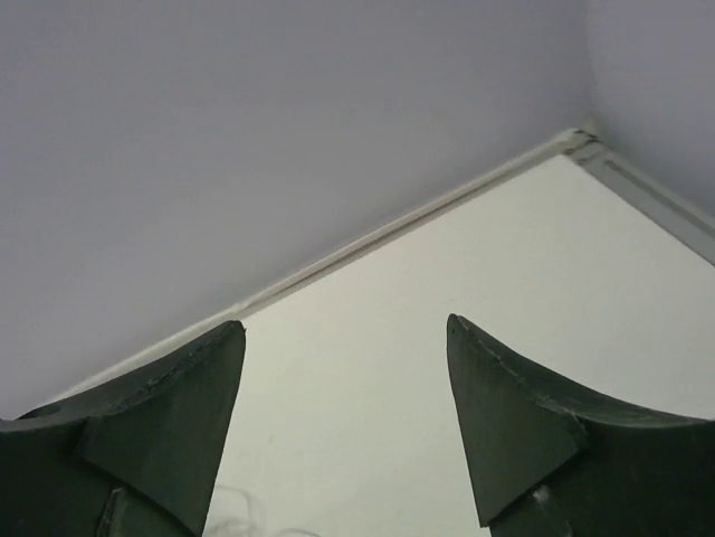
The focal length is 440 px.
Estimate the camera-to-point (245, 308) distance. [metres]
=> around 0.631 meters
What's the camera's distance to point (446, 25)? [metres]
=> around 0.470 meters
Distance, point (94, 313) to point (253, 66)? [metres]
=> around 0.396 meters
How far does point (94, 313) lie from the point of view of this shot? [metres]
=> around 0.596 meters
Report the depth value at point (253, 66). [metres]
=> around 0.451 meters
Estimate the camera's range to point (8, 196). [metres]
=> around 0.473 meters
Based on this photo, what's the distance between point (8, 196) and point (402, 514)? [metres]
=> around 0.514 meters
